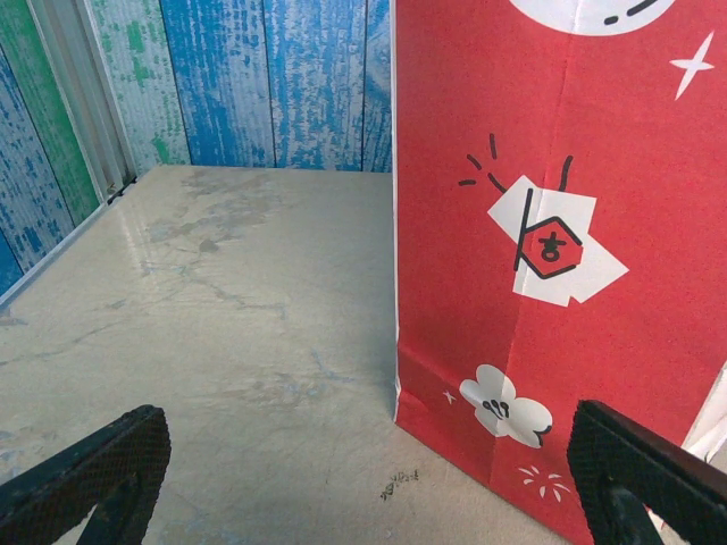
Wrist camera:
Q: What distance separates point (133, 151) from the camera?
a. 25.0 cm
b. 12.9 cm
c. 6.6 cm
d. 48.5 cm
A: d.
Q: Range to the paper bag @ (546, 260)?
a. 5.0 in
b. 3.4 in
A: a.
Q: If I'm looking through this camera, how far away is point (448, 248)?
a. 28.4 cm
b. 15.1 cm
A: b.
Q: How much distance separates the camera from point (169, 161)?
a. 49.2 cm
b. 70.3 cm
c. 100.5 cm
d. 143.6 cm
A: a.
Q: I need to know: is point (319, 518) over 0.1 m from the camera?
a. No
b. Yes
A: b.
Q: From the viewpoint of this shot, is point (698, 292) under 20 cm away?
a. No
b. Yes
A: b.
